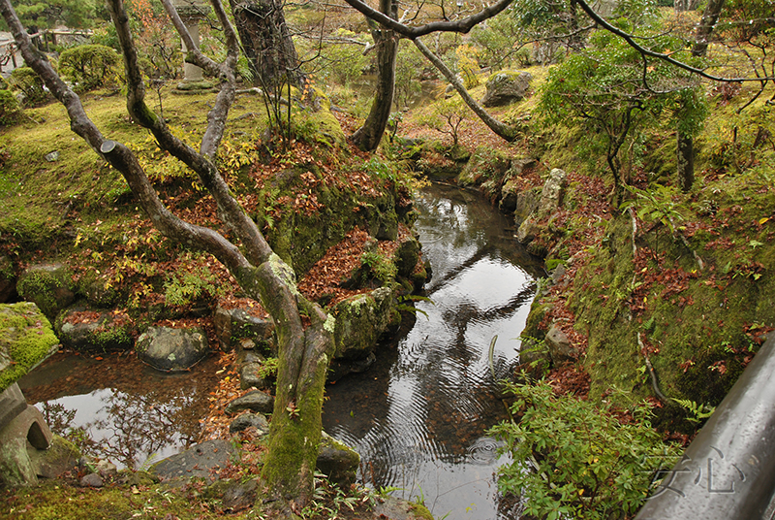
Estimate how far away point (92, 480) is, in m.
2.986
